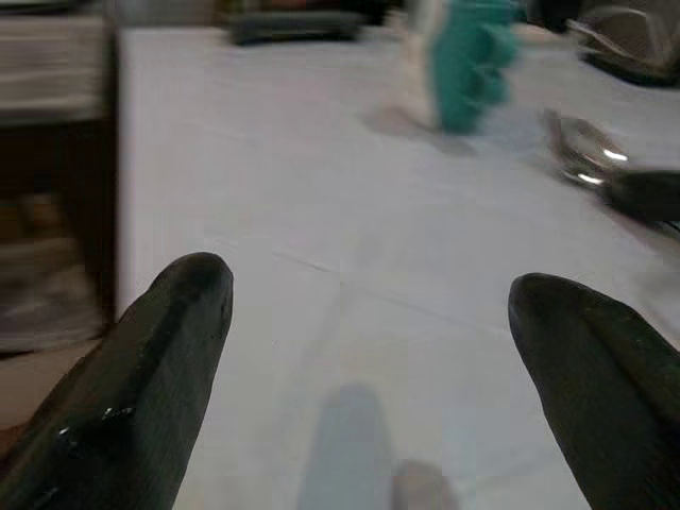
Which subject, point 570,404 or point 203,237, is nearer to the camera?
point 570,404

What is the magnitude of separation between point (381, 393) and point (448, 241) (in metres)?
0.106

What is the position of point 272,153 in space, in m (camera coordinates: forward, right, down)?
(0.309, -0.051, -0.071)

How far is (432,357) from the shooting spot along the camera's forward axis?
0.172 metres

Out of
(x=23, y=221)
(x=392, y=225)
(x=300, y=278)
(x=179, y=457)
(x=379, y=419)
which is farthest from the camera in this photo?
(x=23, y=221)

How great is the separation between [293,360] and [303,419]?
25 mm

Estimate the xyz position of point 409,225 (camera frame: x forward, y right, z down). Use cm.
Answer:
(24.5, 3.7, -1.5)

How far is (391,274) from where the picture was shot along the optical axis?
211 millimetres

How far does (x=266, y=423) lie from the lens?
0.474ft

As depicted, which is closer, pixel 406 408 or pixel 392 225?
pixel 406 408

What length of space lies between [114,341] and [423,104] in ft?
1.057

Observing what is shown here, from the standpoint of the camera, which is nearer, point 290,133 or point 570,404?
point 570,404

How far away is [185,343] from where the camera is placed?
72mm

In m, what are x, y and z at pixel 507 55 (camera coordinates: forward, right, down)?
(0.290, 0.110, -0.133)

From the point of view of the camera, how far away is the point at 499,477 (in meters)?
0.136

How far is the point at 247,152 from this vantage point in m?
0.309

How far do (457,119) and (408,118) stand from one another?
0.053 metres

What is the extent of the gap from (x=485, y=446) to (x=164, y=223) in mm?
189

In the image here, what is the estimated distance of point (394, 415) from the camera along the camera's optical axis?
0.150m

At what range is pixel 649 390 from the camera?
0.061m

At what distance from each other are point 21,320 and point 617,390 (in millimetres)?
1018

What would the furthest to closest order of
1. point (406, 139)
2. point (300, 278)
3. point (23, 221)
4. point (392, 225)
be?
point (23, 221) → point (406, 139) → point (392, 225) → point (300, 278)

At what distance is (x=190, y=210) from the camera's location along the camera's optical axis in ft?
0.806
